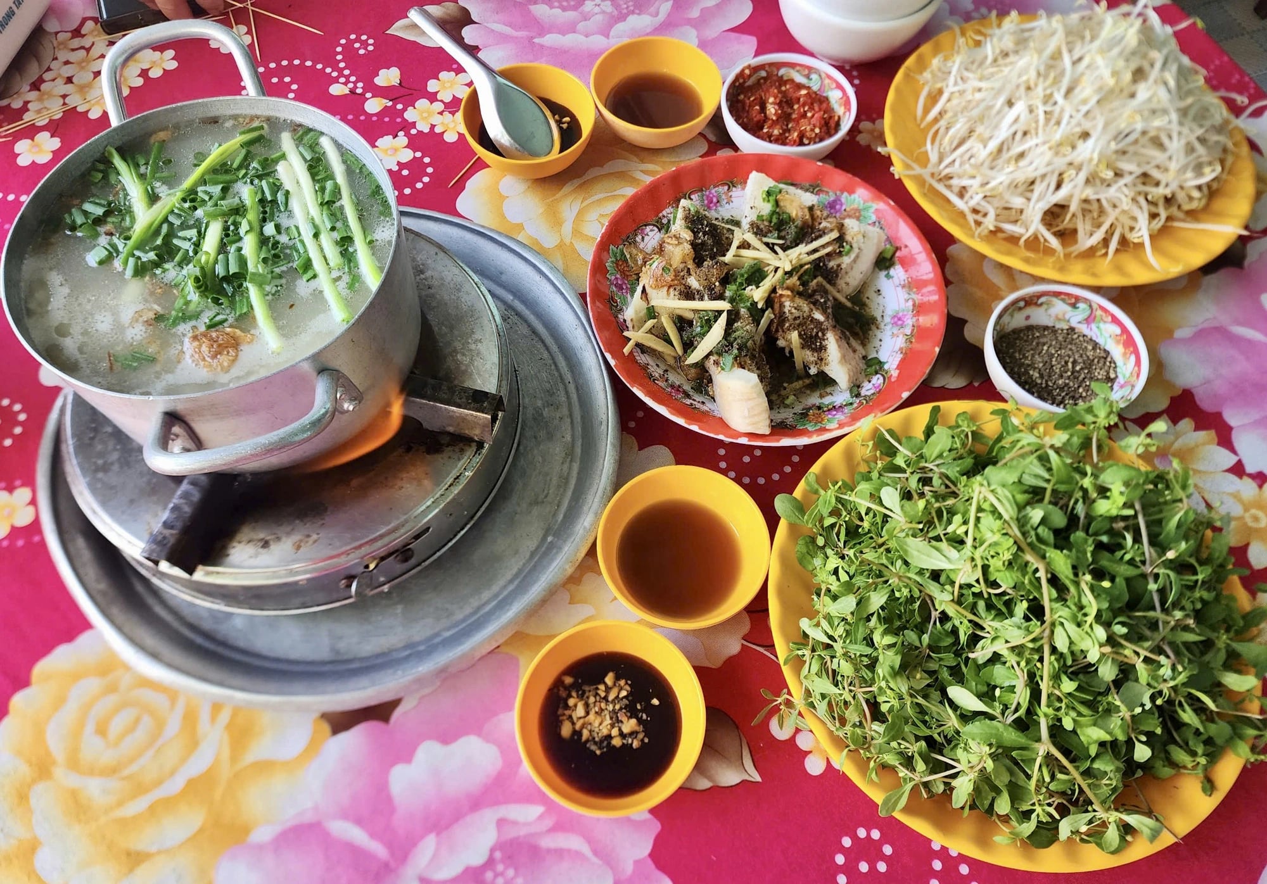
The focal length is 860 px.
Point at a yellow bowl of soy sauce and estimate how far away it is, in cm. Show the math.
Location: (641, 701)
Edges: (600, 815), (618, 620)
Size in the image = sqrt((618 - 600)^2 + (815 - 620)^2) = 196 px
Physical size: about 9.9 cm
Distance = focal length * physical size / size in the image = 860 * 9.9 / 196 = 43.4 cm
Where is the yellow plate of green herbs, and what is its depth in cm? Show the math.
Location: (963, 701)
Edges: (795, 492), (1141, 853)
Size in the image = sqrt((1141 - 795)^2 + (853 - 492)^2) = 500 px
Physical size: about 23.0 cm
Distance = focal length * physical size / size in the image = 860 * 23.0 / 500 = 39.6 cm
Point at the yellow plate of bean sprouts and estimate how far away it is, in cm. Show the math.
Location: (1072, 147)
Edges: (889, 94), (1252, 200)
Size in the image = sqrt((1252 - 889)^2 + (200 - 94)^2) = 378 px
Physical size: about 24.0 cm
Distance = focal length * physical size / size in the image = 860 * 24.0 / 378 = 54.6 cm
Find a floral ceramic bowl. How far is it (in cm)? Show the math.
Location: (723, 199)
Edges: (592, 259), (941, 335)
Size in the image = sqrt((941 - 592)^2 + (335 - 259)^2) = 357 px
Physical size: about 22.0 cm
Distance = focal length * physical size / size in the image = 860 * 22.0 / 357 = 53.0 cm
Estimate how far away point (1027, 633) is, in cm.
36.2
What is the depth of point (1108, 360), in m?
0.515
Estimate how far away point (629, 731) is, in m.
0.438
